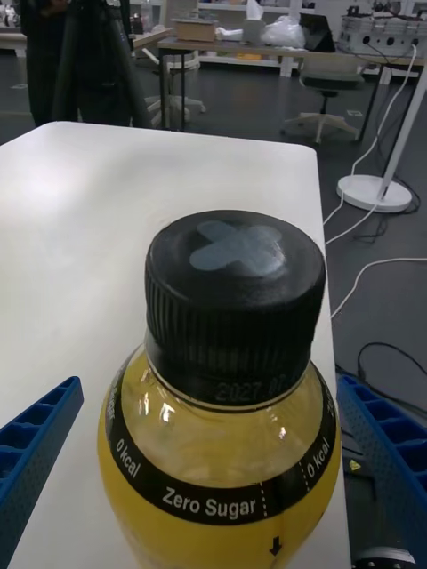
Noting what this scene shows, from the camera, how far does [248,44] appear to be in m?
2.280

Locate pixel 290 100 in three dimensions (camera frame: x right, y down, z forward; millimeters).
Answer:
(954, -2272, 4236)

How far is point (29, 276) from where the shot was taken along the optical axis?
37.4cm

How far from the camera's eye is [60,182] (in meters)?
0.552

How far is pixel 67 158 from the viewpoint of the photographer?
2.070 feet

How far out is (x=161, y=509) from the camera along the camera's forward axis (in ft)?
0.353

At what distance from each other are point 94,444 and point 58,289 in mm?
179

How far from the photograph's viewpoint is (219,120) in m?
3.545

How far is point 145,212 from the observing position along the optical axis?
490 millimetres

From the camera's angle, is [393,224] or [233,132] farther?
[233,132]

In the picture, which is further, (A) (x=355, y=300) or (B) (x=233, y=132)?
(B) (x=233, y=132)

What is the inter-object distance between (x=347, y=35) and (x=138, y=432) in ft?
8.847

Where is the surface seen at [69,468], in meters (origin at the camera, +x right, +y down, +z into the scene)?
(-0.093, 0.118, 0.226)

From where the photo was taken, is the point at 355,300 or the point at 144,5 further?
the point at 144,5

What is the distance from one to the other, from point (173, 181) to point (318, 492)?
525mm

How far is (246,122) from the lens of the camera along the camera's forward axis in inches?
138.08

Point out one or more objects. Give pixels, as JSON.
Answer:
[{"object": "dark cap", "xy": [235, 268]}]

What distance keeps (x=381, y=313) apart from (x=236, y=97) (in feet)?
12.555
